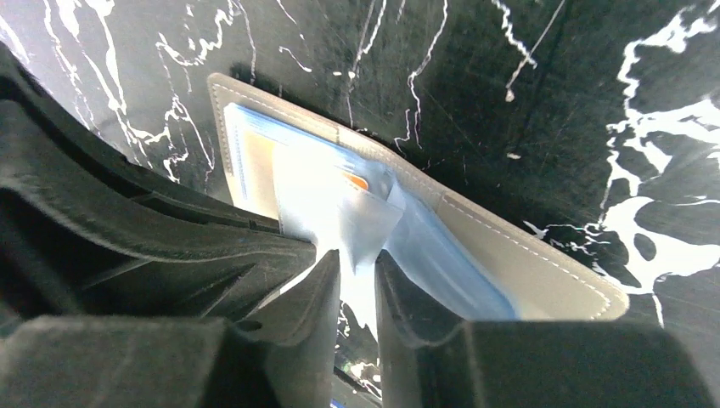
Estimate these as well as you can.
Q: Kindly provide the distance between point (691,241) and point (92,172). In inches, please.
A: 6.1 inches
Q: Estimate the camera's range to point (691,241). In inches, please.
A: 3.6 inches
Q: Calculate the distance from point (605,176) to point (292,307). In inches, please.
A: 3.4 inches
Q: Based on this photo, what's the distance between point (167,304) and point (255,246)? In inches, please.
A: 1.3 inches
